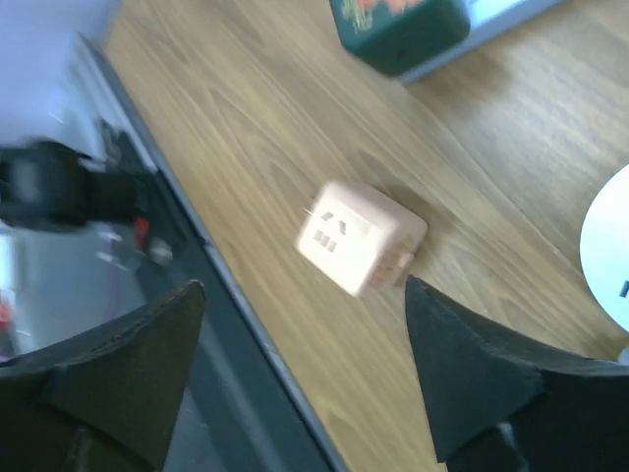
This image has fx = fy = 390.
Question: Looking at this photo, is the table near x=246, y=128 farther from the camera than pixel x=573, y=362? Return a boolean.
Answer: True

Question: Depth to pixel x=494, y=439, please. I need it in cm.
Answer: Close to 7.5 cm.

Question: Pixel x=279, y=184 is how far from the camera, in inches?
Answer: About 13.7 in.

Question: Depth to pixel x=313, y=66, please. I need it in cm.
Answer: 32.0 cm, roughly.

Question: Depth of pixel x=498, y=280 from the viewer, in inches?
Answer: I'd estimate 9.5 in.

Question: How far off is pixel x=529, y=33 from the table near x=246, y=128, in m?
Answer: Best guess: 0.240 m.

